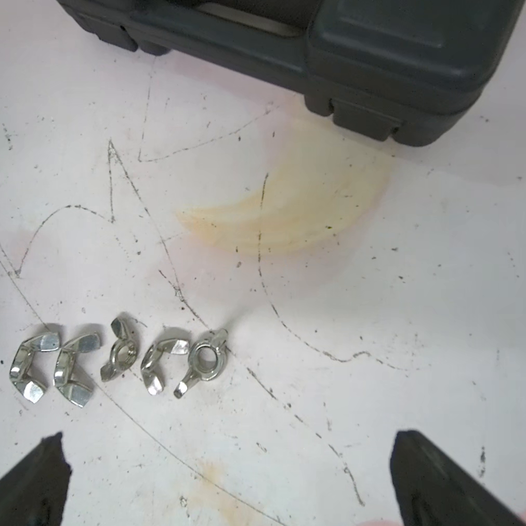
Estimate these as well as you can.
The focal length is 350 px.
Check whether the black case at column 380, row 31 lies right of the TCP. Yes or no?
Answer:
yes
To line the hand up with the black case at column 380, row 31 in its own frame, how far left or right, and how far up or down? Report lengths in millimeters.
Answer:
right by 56 mm; up by 99 mm
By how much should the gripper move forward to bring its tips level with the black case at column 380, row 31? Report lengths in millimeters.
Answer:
90 mm
